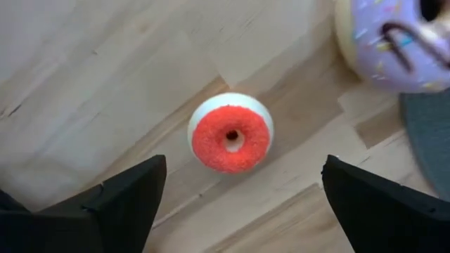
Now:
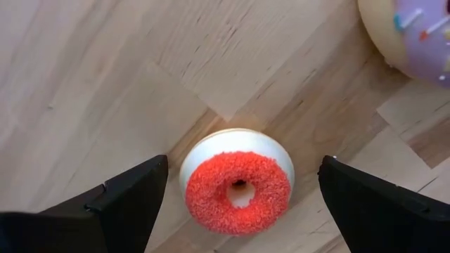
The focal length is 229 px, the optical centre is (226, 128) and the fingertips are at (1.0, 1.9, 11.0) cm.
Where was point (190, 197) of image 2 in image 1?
[197, 136]
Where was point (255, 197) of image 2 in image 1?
[244, 144]
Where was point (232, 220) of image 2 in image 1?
[224, 158]
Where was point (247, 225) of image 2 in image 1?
[234, 164]
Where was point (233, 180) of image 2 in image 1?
[231, 127]
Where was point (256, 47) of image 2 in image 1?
[262, 37]
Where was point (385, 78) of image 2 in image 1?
[345, 77]
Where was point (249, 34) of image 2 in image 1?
[259, 27]
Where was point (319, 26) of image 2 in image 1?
[306, 32]
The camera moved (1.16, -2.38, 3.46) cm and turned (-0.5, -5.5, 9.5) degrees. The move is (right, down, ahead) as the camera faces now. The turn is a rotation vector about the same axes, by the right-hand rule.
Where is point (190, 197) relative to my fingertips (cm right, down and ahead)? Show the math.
In image 1: (197, 136)
Lens distortion: small
With the camera's turn undone = (197, 136) rotated by (0.5, 5.5, -9.5) degrees = (221, 137)
Disparity in y = 137 - 197 = -60 px
Pixels from centre = 137 - 128 = 9 px
Depth = (focal length · move down - pixels from centre · move ahead) / disparity = (229 · (-2.38) - 9 · 3.46) / (-60) = (-545.02 - 31.14) / (-60) = -576.16 / (-60) = 9.6 cm
Right of the camera = (x - centre x) · depth / focal length = (190 - 226) · 9.6 / 229 = -1.5 cm
Down from the camera = (y - centre y) · depth / focal length = (197 - 128) · 9.6 / 229 = 2.9 cm
From the fingertips = (right, down, depth) - fingertips = (-1.5, 2.9, 9.6) - (1.0, 1.9, 11.0) = (-2.5, 1.0, -1.4) cm
If I closed now, would that point be between the fingertips? maybe
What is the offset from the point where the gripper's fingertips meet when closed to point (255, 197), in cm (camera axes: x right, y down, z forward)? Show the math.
In image 1: (244, 144)
Lens distortion: small
With the camera's turn undone = (244, 144) rotated by (0.5, 5.5, -9.5) degrees = (269, 137)
Disparity in y = 137 - 197 = -60 px
Pixels from centre = 137 - 128 = 9 px
Depth = (focal length · move down - pixels from centre · move ahead) / disparity = (229 · (-2.38) - 9 · 3.46) / (-60) = (-545.02 - 31.14) / (-60) = -576.16 / (-60) = 9.6 cm
Right of the camera = (x - centre x) · depth / focal length = (255 - 226) · 9.6 / 229 = 1.2 cm
Down from the camera = (y - centre y) · depth / focal length = (197 - 128) · 9.6 / 229 = 2.9 cm
From the fingertips = (right, down, depth) - fingertips = (1.2, 2.9, 9.6) - (1.0, 1.9, 11.0) = (0.2, 1.0, -1.4) cm
If I closed now, would that point be between the fingertips? yes
